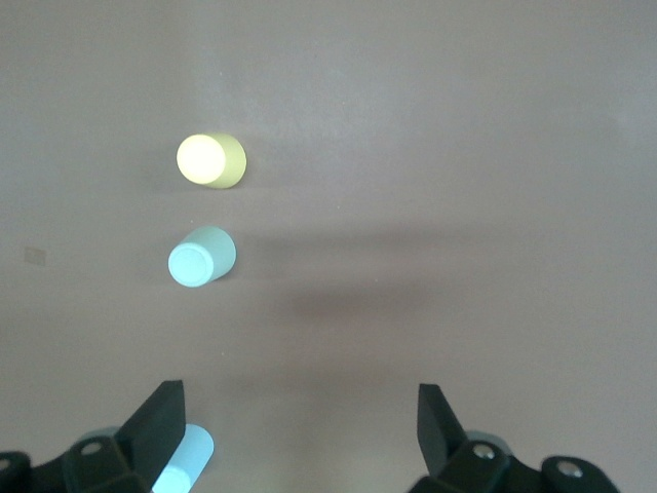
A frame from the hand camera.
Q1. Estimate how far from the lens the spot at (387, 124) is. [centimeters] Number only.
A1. 53.2

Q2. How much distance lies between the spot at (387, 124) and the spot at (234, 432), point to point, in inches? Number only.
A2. 20.4

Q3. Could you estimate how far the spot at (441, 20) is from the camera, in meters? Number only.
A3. 0.507

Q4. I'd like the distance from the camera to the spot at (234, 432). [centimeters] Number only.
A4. 62.2

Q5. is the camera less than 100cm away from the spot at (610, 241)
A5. yes

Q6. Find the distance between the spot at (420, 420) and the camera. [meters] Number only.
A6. 0.144

